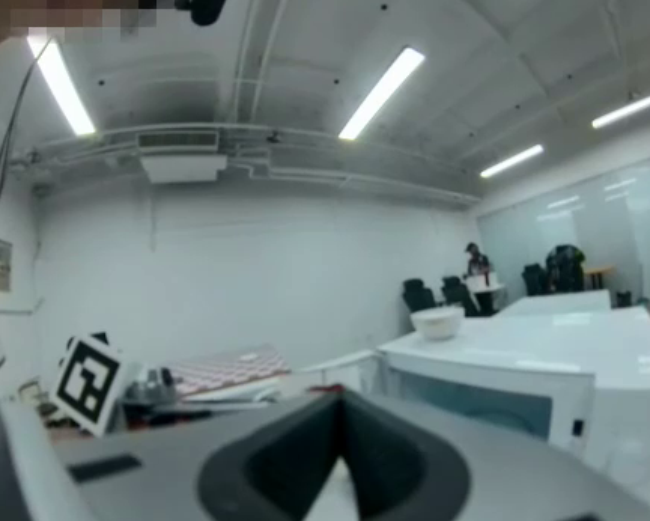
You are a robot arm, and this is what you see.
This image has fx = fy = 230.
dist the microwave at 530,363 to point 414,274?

about 13.0 feet

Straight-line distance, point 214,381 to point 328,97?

about 11.2 feet

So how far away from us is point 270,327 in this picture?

about 9.4 feet

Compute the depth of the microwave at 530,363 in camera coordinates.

about 0.6 feet

